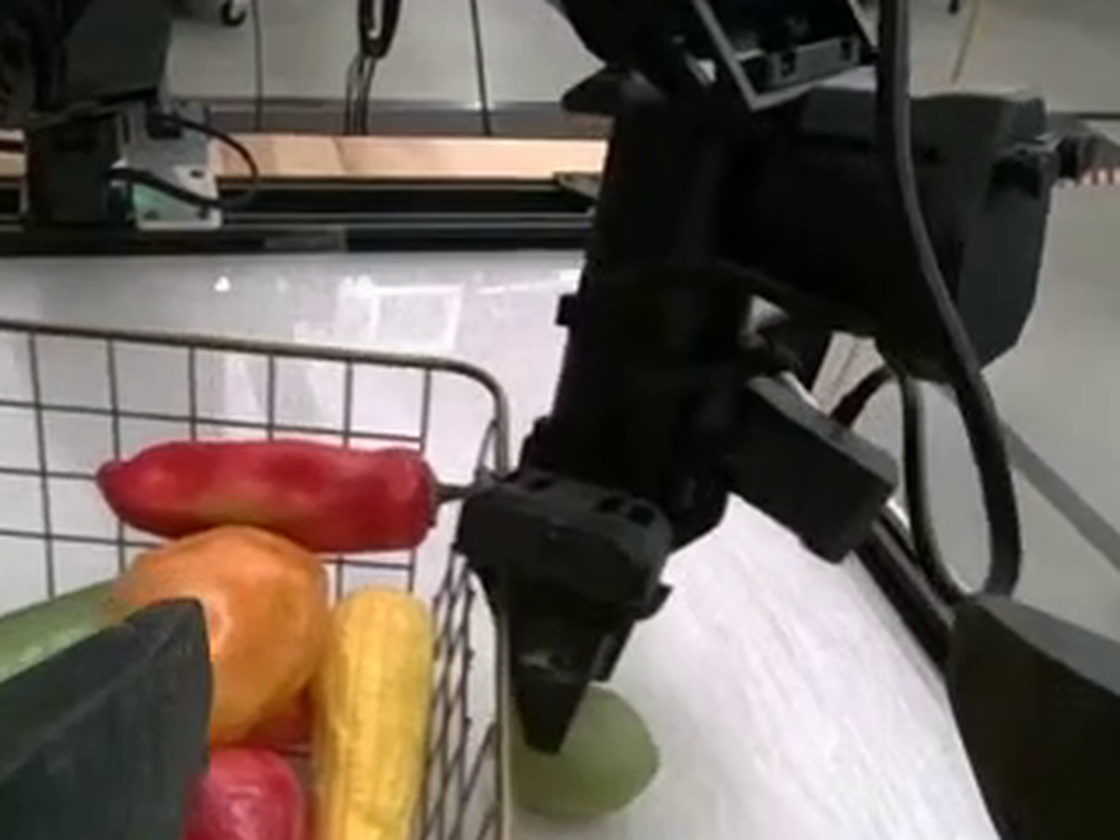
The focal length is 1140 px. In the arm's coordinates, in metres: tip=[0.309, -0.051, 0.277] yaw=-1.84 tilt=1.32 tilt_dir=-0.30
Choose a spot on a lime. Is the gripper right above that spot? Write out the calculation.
Lime: at (586, 754)
Spot straight below the gripper: below the image
Gap right in the image: about 0.060 m
Gap up in the image: about 0.193 m
Image right, in the arm's axes = (cos(yaw), sin(yaw)) = (cos(-1.84), sin(-1.84)) = (-0.266, -0.964)
Image up, in the arm's axes = (-sin(yaw), cos(yaw)) = (0.964, -0.266)
Move = gap right * image right + gap up * image up = 0.060 * (-0.266, -0.964) + 0.193 * (0.964, -0.266) = (0.170, -0.109) m
New position = tip + move = (0.309, -0.051) + (0.170, -0.109) = (0.479, -0.160) m
Distance to move = sqrt(0.170^2 + (-0.109)^2) = 0.202 m
Lined up (within 0.02 m)? 0.202 >= 0.02, so no
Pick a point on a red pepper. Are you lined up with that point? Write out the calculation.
Red pepper: at (271, 488)
Spot straight below the gripper: below the image
Gap right in the image: about -0.058 m
Gap up in the image: about 0.214 m
Image right, in the arm's axes = (cos(yaw), sin(yaw)) = (cos(-1.84), sin(-1.84)) = (-0.266, -0.964)
Image up, in the arm's axes = (-sin(yaw), cos(yaw)) = (0.964, -0.266)
Move = gap right * image right + gap up * image up = -0.058 * (-0.266, -0.964) + 0.214 * (0.964, -0.266) = (0.222, -0.001) m
New position = tip + move = (0.309, -0.051) + (0.222, -0.001) = (0.531, -0.052) m
Distance to move = sqrt(0.222^2 + (-0.001)^2) = 0.222 m
Lined up (within 0.02 m)? 0.222 >= 0.02, so no
